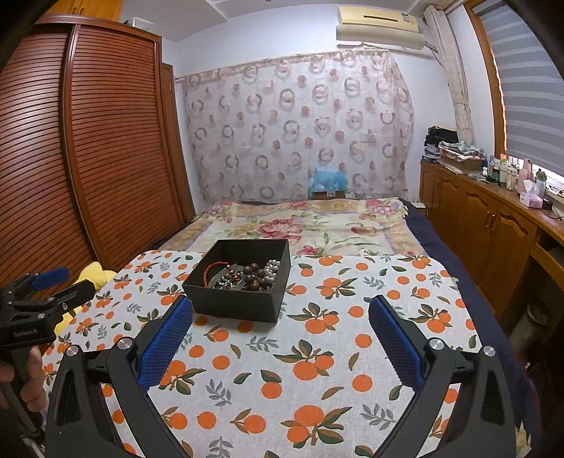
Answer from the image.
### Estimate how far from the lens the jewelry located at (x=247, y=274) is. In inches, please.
About 12.2 in from the camera.

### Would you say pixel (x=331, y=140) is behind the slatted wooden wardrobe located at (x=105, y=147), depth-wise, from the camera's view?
yes

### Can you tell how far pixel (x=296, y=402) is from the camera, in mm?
Pixel (x=296, y=402) sits about 170 mm away.

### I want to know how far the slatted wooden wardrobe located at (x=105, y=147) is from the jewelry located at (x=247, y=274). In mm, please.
Around 1015 mm.

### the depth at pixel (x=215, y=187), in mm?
The camera is 2295 mm from pixel (x=215, y=187).

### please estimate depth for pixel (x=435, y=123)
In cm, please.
About 154.1 cm from the camera.

